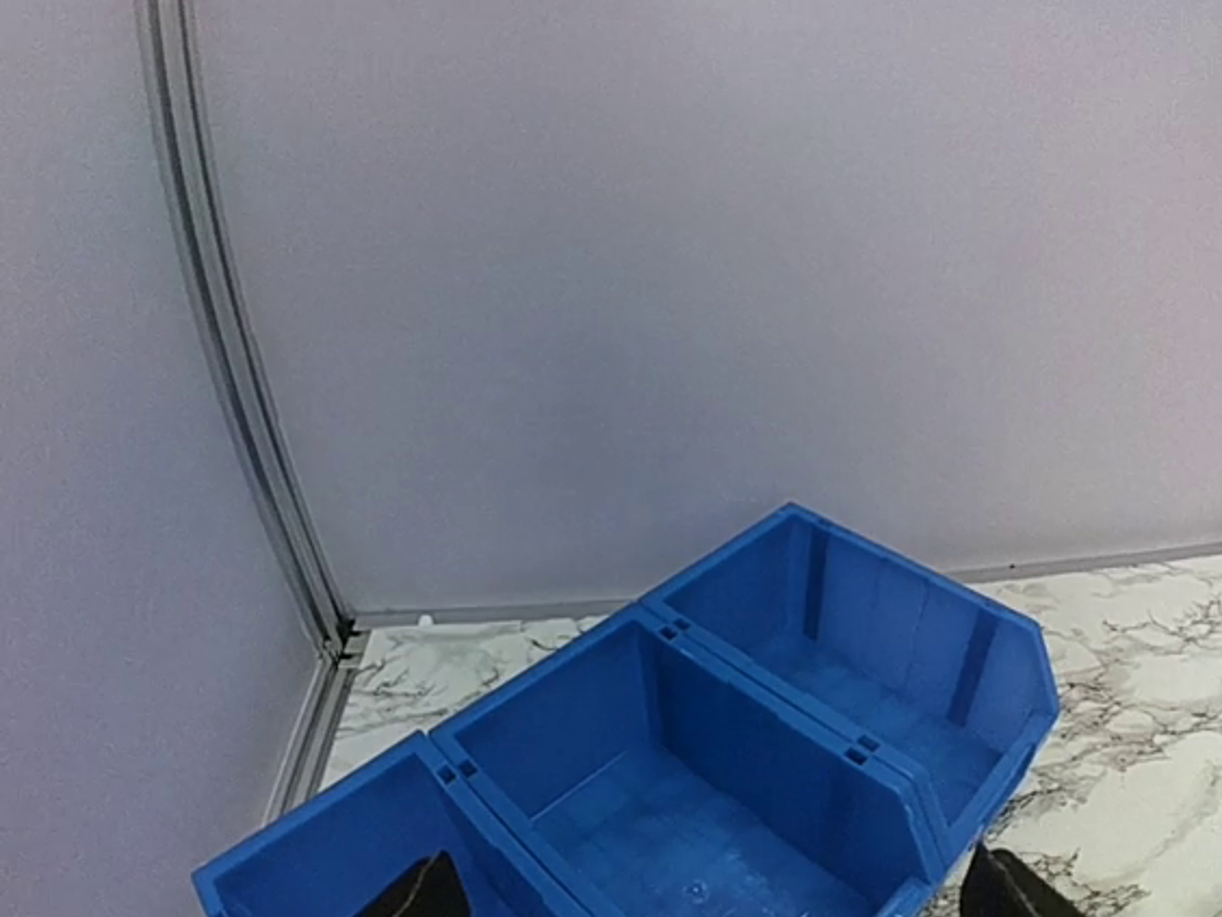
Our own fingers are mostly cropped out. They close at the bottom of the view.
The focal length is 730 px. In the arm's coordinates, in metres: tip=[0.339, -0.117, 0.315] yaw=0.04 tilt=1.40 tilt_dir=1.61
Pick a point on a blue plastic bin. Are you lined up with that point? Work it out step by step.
Blue plastic bin: at (744, 842)
Where the gripper would land if lowered straight down: below the picture
Error right in the picture: about 0.018 m
Error up in the picture: about 0.188 m
Picture right, in the arm's axes = (cos(yaw), sin(yaw)) = (cos(0.04), sin(0.04)) = (0.999, 0.040)
Picture up, in the arm's axes = (-sin(yaw), cos(yaw)) = (-0.040, 0.999)
Move = error right * picture right + error up * picture up = 0.018 * (0.999, 0.040) + 0.188 * (-0.040, 0.999) = (0.010, 0.189) m
New position = tip + move = (0.339, -0.117) + (0.010, 0.189) = (0.349, 0.072) m
Distance to move = sqrt(0.010^2 + 0.189^2) = 0.189 m
Lined up (within 0.02 m)? 0.189 >= 0.02, so no
